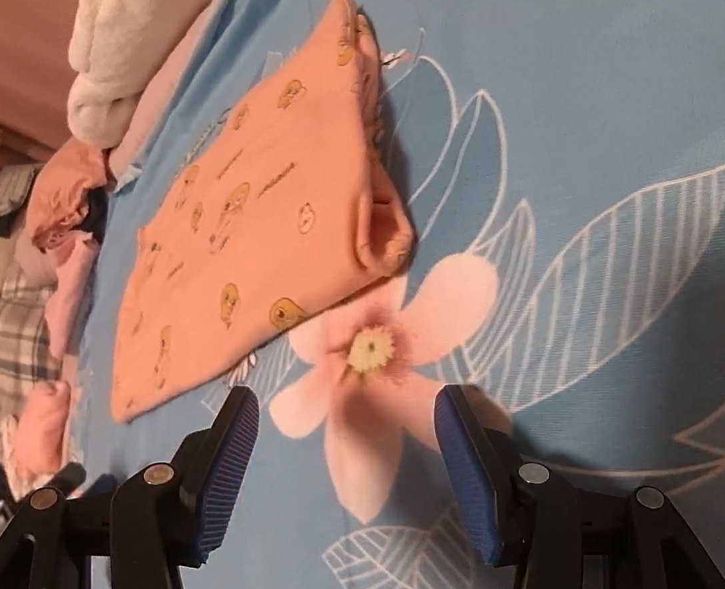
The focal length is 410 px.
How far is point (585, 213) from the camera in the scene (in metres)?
0.102

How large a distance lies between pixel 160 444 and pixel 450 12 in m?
0.332

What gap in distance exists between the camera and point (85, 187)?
65.8cm

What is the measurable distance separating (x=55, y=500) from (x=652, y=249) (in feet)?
0.489

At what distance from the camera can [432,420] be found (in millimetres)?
118

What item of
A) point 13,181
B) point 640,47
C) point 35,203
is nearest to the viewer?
point 640,47

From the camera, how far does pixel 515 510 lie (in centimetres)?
7.0

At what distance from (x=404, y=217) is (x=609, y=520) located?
121 millimetres

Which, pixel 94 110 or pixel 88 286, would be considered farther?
pixel 88 286

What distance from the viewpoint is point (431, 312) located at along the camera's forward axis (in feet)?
0.435

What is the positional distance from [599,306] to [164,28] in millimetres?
629

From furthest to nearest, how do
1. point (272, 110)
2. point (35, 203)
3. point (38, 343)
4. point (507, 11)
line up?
1. point (38, 343)
2. point (35, 203)
3. point (272, 110)
4. point (507, 11)

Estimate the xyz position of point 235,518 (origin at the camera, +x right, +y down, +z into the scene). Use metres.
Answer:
(-0.060, 0.108, 0.171)

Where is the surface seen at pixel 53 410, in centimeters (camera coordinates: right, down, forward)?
(-65.0, 24.8, 66.7)

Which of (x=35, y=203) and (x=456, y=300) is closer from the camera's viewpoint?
(x=456, y=300)

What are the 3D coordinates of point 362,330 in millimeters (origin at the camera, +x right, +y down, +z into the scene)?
(0, 13, 151)

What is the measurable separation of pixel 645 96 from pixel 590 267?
0.193 feet

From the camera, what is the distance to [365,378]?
142 millimetres

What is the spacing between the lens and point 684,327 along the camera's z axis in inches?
2.94

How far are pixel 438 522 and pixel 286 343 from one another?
4.18 inches

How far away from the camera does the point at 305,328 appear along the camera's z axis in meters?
0.176

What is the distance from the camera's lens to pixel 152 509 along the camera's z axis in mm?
64

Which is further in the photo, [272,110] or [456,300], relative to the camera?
[272,110]
